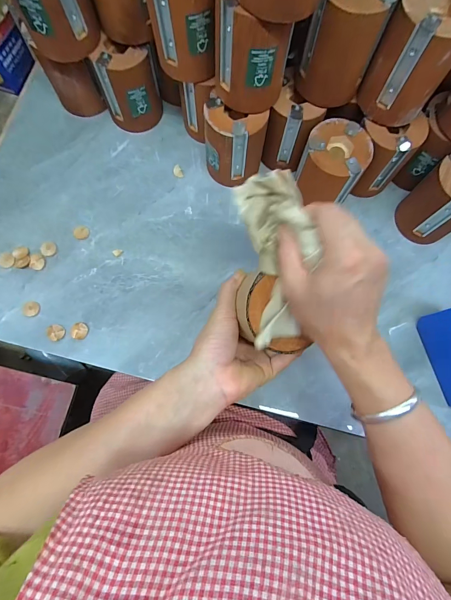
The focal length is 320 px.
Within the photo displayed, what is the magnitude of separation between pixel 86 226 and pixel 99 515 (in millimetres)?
385

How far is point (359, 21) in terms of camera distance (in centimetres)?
29.7

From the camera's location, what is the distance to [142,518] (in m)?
0.154

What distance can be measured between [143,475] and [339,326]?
0.176 meters

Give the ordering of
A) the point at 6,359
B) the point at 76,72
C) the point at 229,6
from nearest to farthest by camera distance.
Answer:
1. the point at 229,6
2. the point at 76,72
3. the point at 6,359

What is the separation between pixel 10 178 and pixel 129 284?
0.756 ft

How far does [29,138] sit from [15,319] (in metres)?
0.266

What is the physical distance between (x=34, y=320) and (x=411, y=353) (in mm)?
505

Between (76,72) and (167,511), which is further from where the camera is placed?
(76,72)

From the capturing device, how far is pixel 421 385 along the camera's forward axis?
1.338 ft

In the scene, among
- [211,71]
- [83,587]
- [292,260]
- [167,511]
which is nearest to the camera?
[83,587]

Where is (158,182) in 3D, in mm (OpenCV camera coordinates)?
(-96, -169, 472)

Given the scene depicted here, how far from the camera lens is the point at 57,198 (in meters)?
0.459

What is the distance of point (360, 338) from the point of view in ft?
0.823

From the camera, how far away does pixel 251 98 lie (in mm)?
363

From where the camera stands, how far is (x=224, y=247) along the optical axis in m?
0.441

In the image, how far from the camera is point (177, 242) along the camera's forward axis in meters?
0.451

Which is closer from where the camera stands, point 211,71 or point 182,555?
point 182,555

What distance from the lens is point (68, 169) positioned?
1.551ft

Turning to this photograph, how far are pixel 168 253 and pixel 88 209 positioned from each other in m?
0.129

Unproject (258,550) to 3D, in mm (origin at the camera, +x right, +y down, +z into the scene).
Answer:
(15, 118, 142)

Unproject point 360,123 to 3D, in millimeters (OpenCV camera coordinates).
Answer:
(167, -216, 398)

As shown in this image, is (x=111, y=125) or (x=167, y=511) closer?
(x=167, y=511)
